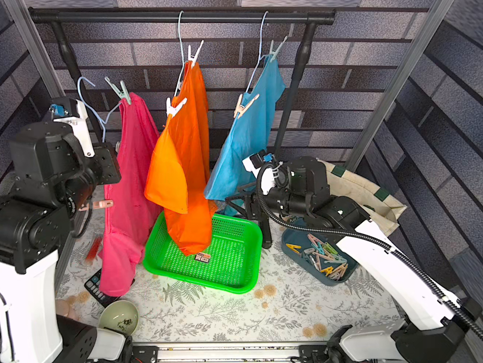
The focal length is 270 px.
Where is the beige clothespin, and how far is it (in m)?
(241, 108), 0.603 m
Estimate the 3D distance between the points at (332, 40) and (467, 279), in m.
0.783
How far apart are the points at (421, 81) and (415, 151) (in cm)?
21.9
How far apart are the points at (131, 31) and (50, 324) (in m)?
0.822
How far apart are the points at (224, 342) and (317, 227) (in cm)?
50.7
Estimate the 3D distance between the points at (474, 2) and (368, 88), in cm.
32.5
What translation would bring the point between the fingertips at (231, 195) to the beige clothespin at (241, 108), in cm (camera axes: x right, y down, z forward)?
1.5, -19.6, -6.7
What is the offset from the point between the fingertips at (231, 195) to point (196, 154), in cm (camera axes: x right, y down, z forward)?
-9.5, -12.7, 15.3
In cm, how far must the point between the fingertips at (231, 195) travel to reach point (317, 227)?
23.4
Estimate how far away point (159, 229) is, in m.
0.945
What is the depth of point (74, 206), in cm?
36.5
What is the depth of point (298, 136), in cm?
114.2
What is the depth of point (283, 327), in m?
0.812
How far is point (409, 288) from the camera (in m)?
0.419
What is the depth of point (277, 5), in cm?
77.5
